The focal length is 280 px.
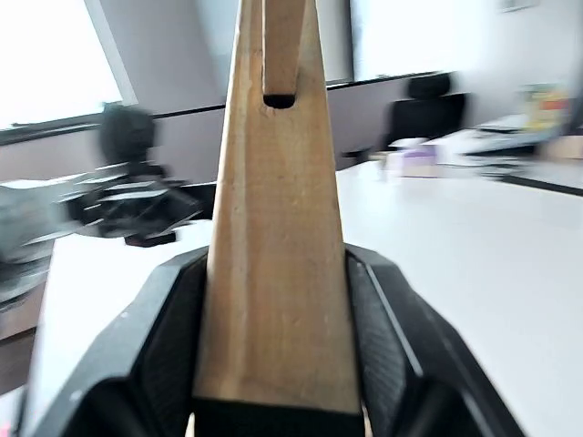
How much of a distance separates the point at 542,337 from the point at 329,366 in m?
0.33

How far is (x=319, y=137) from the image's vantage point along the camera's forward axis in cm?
9.6

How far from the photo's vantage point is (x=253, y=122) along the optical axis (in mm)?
96

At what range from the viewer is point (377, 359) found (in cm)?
6.0

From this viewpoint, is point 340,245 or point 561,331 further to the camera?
point 561,331

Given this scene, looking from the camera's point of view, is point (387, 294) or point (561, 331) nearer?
point (387, 294)

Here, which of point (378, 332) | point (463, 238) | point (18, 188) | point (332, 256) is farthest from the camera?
point (463, 238)

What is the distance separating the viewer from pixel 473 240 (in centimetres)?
44.3

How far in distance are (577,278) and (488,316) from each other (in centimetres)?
14.5

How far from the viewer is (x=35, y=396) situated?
0.962 ft

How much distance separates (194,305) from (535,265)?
47.2 centimetres

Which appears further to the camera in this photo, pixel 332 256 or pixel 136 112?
pixel 136 112

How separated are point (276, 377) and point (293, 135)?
0.07 m

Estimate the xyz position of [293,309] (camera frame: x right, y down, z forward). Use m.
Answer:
(0.002, 0.020, 0.074)

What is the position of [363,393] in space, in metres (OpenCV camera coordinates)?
(0.019, 0.039, 0.067)

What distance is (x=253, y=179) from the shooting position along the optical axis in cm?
9.0

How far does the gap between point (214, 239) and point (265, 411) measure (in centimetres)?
4.7

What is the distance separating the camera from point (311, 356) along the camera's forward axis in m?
0.07

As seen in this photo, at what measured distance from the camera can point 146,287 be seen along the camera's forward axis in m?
0.07

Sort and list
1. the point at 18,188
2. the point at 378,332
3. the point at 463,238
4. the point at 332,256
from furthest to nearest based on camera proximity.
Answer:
the point at 463,238
the point at 18,188
the point at 332,256
the point at 378,332

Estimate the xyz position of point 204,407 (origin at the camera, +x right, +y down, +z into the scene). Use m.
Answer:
(-0.019, 0.041, 0.066)

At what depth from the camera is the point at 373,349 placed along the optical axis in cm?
6.3

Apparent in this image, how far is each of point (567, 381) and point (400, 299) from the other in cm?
30.7
